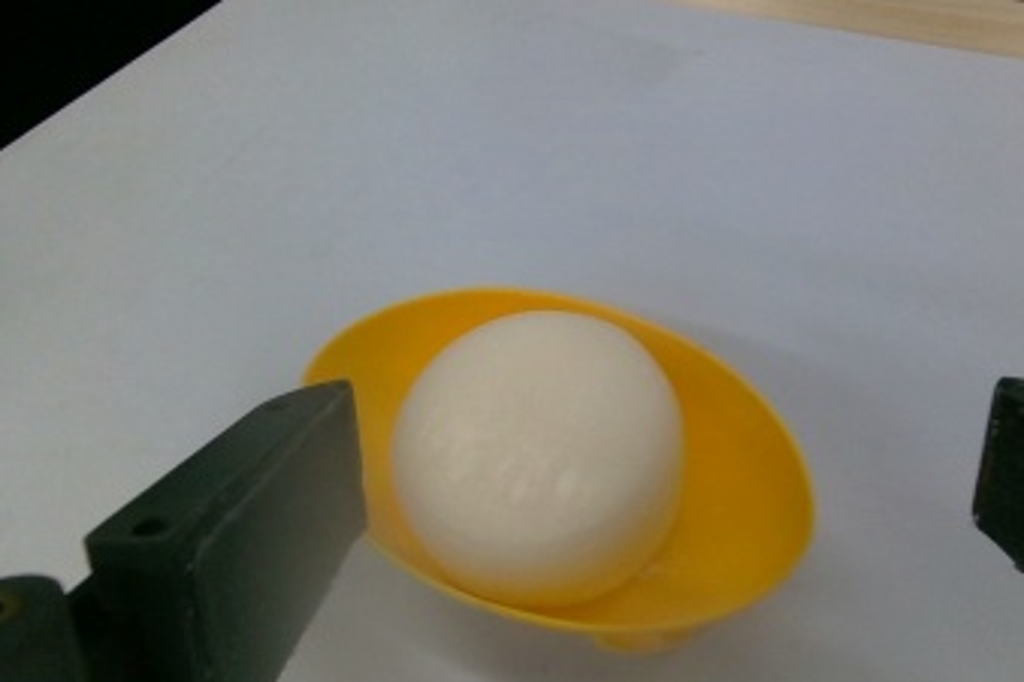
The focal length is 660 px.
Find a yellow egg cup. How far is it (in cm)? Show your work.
Location: (738, 538)
Opposite edges: (307, 379), (806, 545)
Apparent size = sqrt((806 - 307)^2 + (545 - 379)^2) = 526 px
Physical size ≈ 12.6 cm
Depth = focal length * physical size / apparent size = 660 * 12.6 / 526 = 15.8 cm
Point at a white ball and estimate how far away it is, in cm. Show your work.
Location: (539, 430)
Opposite edges: (537, 312), (537, 605)
Apparent size = 605 - 312 = 293 px
Physical size ≈ 6.6 cm
Depth = focal length * physical size / apparent size = 660 * 6.6 / 293 = 14.9 cm
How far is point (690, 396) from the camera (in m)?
0.16
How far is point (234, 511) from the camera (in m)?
0.07
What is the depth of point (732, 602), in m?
0.13
